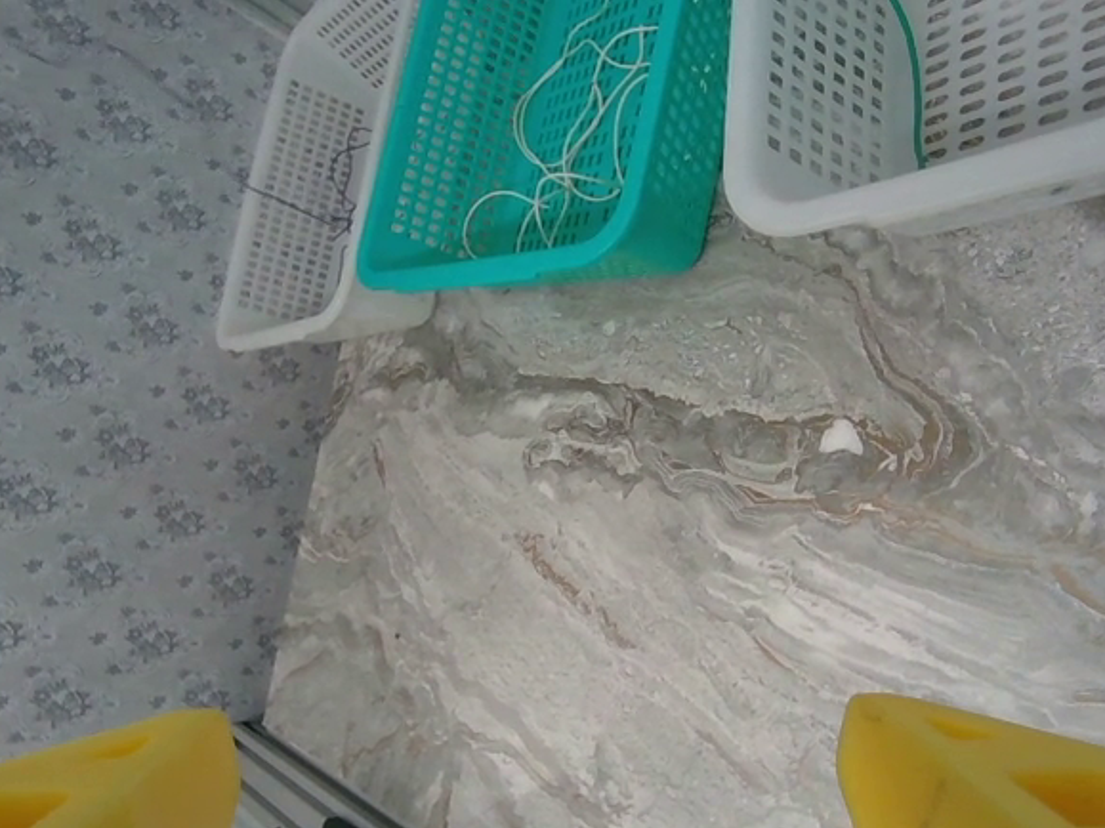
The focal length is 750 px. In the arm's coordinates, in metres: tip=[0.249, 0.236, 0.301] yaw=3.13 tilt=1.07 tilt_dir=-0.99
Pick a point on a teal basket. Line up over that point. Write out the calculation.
Teal basket: pixel (489, 264)
Where the gripper would land: (1076, 734)
Offset right in the picture ≈ -0.198 m
Offset up in the picture ≈ 0.257 m
Picture right, in the arm's axes = (cos(yaw), sin(yaw)) = (cos(3.13), sin(3.13)) = (-1.000, 0.012)
Picture up, in the arm's axes = (-sin(yaw), cos(yaw)) = (-0.012, -1.000)
Move = offset right × picture right + offset up × picture up = -0.198 × (-1.000, 0.012) + 0.257 × (-0.012, -1.000) = (0.195, -0.259) m
Target = tip + move = (0.249, 0.236) + (0.195, -0.259) = (0.444, -0.023) m
Distance to move = √(0.195² + (-0.259)²) = 0.324 m
Lined up before moving (within 0.02 m)? 0.324 ≥ 0.02, so no
